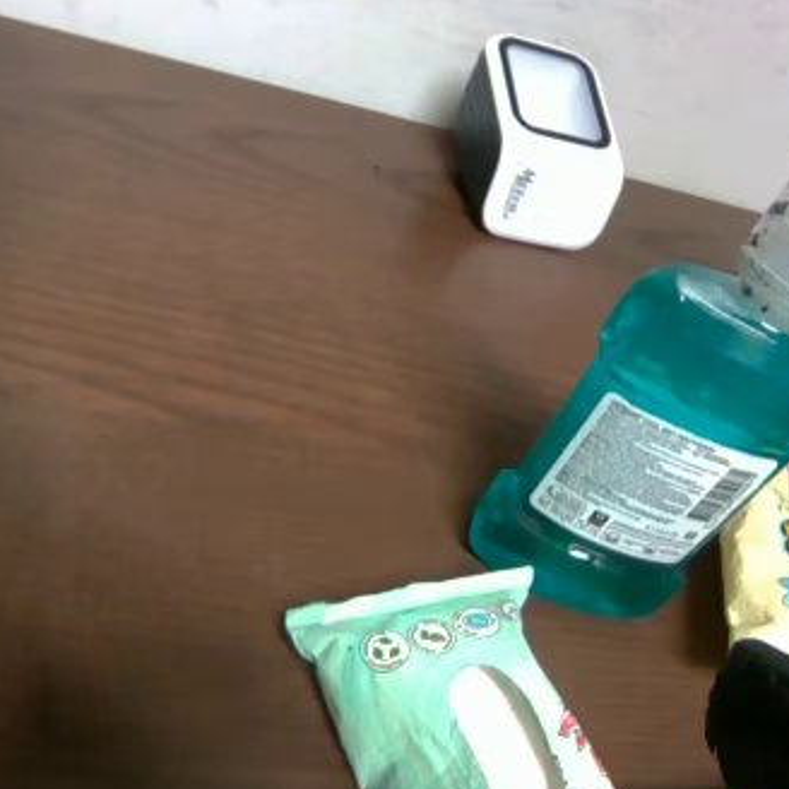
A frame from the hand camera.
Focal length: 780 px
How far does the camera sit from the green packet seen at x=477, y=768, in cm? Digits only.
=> 20.3
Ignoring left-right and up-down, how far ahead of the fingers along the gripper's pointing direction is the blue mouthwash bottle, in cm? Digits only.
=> 13.2
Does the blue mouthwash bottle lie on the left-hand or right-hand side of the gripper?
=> right
